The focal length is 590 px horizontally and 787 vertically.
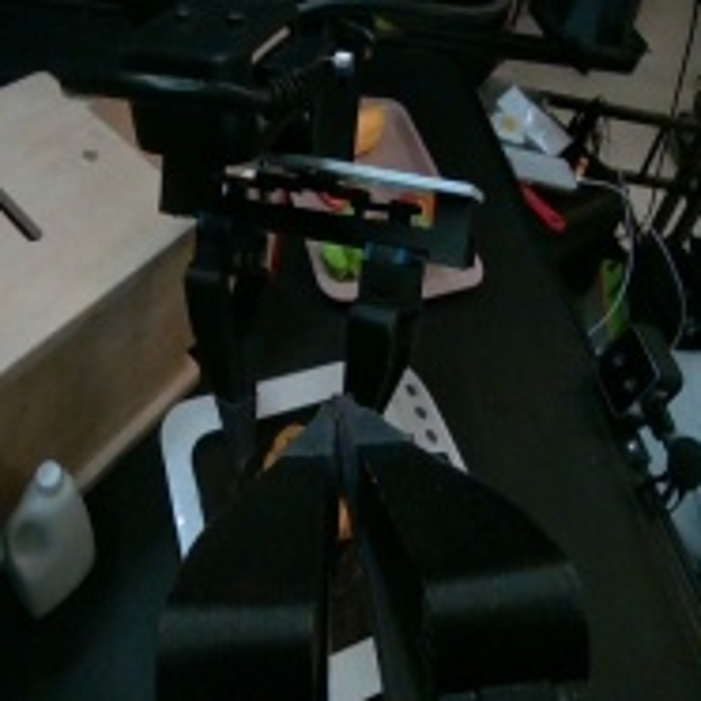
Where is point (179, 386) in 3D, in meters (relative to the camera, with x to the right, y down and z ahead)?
(-0.117, 0.018, 0.400)

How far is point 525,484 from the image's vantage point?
1.402 feet

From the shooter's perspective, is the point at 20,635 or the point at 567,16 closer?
the point at 20,635

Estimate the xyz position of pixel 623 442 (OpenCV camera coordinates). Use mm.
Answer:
(214, 54, 471)

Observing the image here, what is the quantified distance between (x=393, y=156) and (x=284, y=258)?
0.183 metres

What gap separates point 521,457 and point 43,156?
353 millimetres

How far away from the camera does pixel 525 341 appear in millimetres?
506

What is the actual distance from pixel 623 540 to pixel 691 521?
1.086ft

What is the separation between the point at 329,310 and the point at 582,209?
28.92 inches

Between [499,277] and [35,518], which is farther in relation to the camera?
[499,277]

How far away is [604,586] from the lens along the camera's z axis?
0.398m

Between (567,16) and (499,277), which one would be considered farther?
(567,16)

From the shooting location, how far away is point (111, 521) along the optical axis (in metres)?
0.343

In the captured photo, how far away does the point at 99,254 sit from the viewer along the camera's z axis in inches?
11.98

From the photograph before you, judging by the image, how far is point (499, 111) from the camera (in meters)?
1.161

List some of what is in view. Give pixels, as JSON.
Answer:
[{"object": "stov", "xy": [250, 457]}]

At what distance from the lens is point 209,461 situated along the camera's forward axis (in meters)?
0.347

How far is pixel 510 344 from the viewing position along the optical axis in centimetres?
50.1
